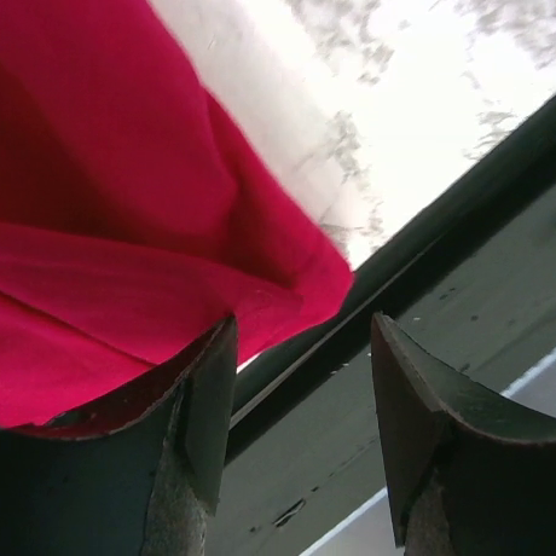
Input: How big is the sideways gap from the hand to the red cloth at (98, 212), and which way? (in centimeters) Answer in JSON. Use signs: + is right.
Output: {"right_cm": -5.6}
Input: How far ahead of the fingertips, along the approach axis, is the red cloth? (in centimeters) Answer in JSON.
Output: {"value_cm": 1.3}
